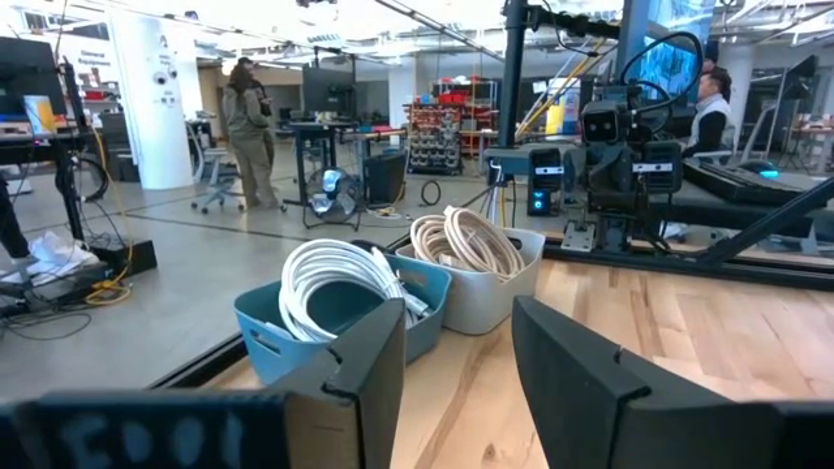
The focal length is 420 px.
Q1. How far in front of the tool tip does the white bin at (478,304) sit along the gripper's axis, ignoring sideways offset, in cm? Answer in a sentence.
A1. The approach-axis offset between the TCP and the white bin at (478,304) is 29.0 centimetres.

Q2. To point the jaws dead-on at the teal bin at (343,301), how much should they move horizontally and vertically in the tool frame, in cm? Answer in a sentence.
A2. The in-plane displacement from the gripper axis to the teal bin at (343,301) amounts to 9.6 centimetres to the left and 16.7 centimetres down.

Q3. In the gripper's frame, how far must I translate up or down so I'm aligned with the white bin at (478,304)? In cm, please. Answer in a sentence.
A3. The TCP, moving up or down in the end effector's frame to center on the white bin at (478,304), needs to go 15.6 centimetres down.

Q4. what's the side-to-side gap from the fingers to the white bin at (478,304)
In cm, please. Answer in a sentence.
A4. The lateral shift required before the jaws line up with the white bin at (478,304) is 4.8 centimetres to the right.

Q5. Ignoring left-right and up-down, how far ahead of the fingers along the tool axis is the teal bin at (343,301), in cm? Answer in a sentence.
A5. The axial distance from the jaws to the teal bin at (343,301) is 31.5 centimetres.

